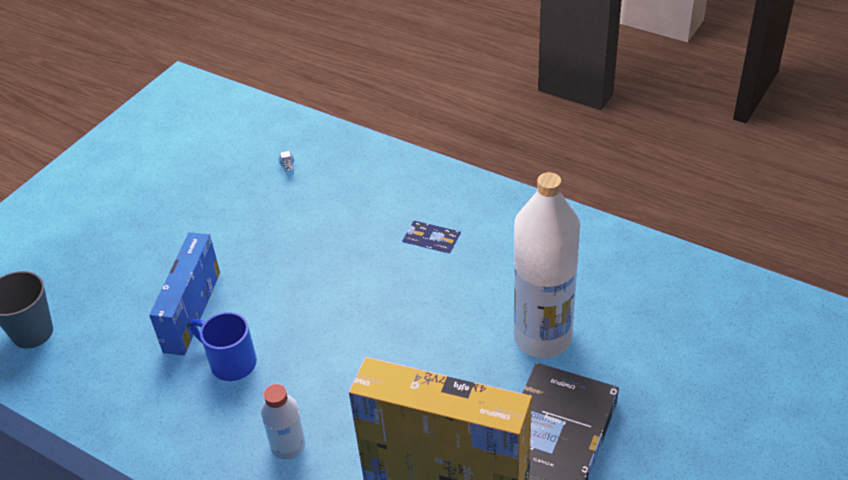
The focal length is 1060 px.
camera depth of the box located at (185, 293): 5 ft
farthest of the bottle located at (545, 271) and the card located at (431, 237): the card
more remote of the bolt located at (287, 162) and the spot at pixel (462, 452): the bolt located at (287, 162)
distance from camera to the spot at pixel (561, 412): 5 ft
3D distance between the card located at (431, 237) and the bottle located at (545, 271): 1 ft
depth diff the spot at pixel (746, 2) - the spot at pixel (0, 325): 6 ft
